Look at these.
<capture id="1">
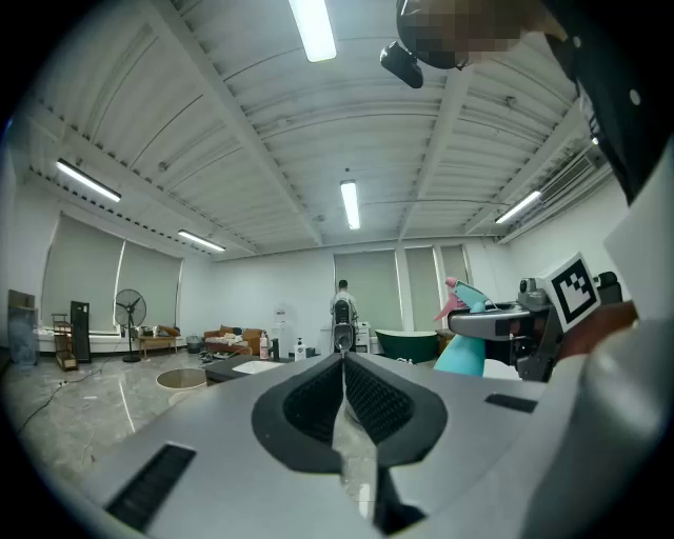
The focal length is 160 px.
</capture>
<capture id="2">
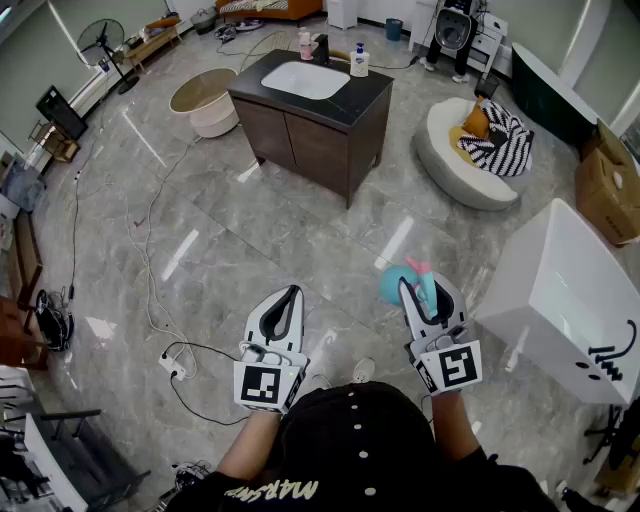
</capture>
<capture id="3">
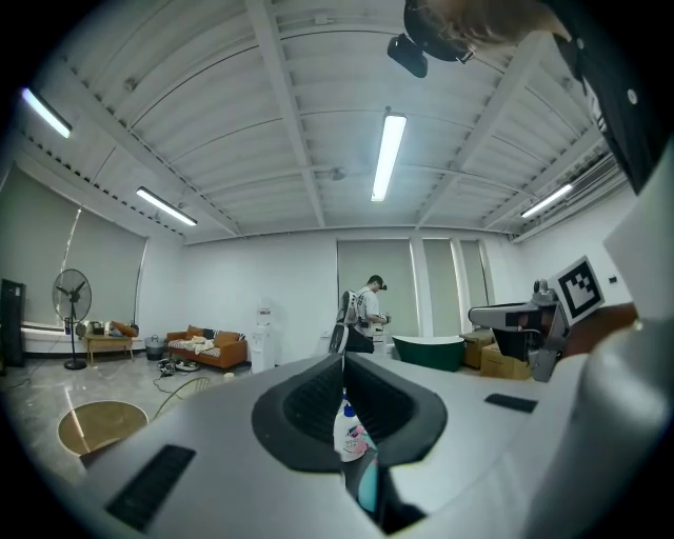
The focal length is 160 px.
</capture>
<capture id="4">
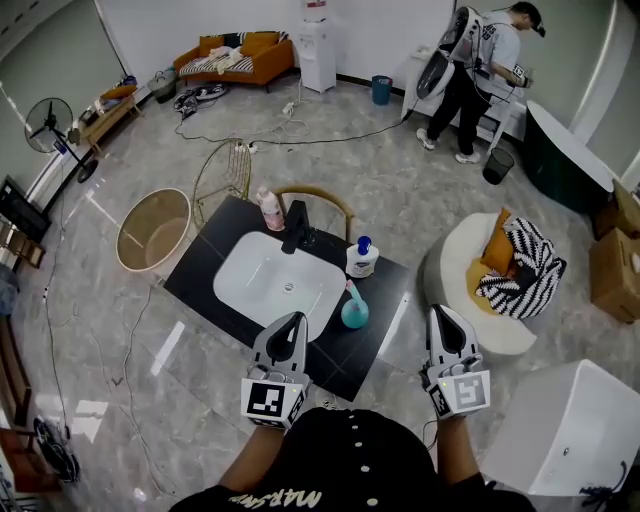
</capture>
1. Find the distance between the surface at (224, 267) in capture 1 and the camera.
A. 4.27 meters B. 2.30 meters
A
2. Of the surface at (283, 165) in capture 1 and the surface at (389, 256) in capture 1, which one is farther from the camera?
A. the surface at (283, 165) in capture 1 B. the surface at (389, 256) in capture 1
B
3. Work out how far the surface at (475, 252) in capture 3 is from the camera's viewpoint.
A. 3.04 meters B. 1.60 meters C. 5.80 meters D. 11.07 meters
A
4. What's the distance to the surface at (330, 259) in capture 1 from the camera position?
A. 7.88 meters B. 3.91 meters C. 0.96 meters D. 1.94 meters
B
